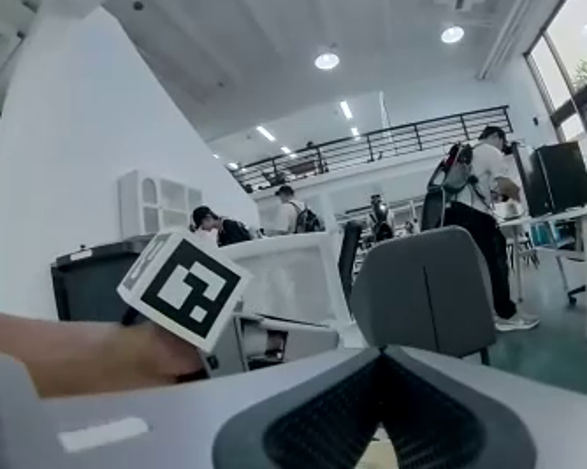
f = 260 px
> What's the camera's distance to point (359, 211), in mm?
6121 mm
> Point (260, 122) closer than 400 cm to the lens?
no
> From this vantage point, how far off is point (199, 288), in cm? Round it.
19 cm
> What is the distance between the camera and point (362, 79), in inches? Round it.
220 in
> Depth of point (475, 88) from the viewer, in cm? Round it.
474 cm
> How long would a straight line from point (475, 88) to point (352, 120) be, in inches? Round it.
126 in
